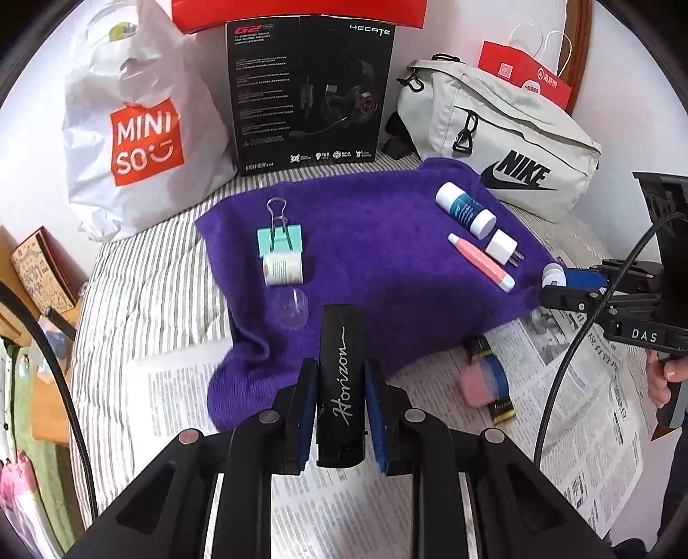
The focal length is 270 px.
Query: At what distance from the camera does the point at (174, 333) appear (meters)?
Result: 0.199 m
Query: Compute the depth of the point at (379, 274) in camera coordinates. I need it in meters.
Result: 0.238 m
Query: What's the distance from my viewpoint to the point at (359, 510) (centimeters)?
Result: 13.1 cm
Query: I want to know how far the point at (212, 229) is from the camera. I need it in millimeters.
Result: 225 mm
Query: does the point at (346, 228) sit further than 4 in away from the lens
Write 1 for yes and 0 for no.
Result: 1
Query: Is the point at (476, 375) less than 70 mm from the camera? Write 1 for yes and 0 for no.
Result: 0
